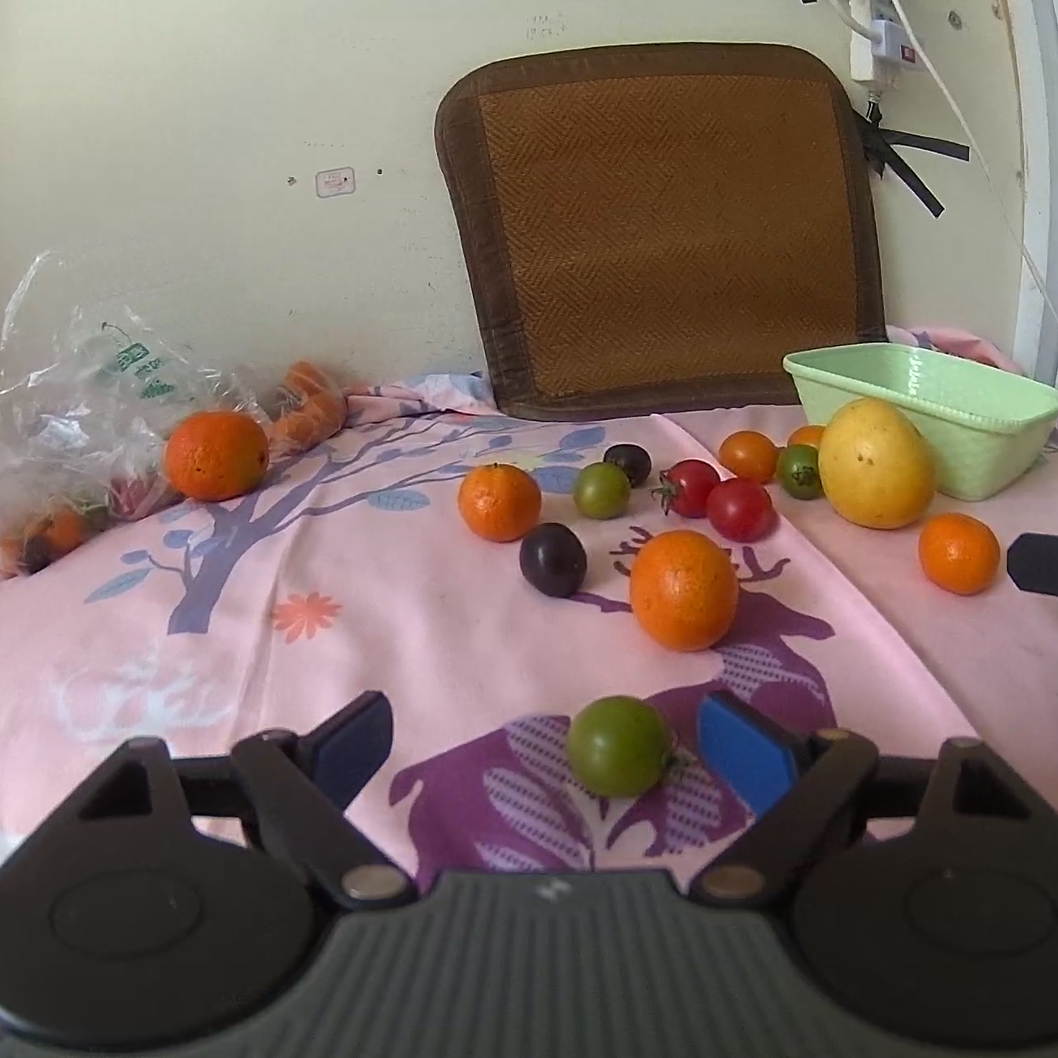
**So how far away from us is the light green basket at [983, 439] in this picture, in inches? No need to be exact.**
10 inches.

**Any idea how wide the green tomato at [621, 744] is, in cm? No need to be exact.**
3 centimetres.

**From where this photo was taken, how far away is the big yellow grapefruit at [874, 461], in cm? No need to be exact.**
24 centimetres.

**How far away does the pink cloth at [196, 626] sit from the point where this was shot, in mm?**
242 millimetres.

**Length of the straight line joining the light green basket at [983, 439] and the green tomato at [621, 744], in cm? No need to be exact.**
25 centimetres.

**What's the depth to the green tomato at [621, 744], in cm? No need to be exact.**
15 centimetres.

